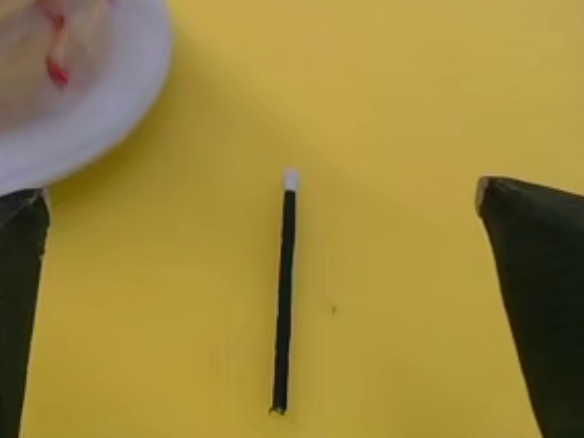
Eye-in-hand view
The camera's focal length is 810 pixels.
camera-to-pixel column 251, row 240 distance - 185 mm
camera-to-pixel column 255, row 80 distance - 219 mm
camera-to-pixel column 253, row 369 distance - 163 mm
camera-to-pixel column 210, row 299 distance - 172 mm
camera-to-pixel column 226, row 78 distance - 217 mm
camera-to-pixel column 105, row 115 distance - 173 mm
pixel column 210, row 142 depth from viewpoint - 201 mm
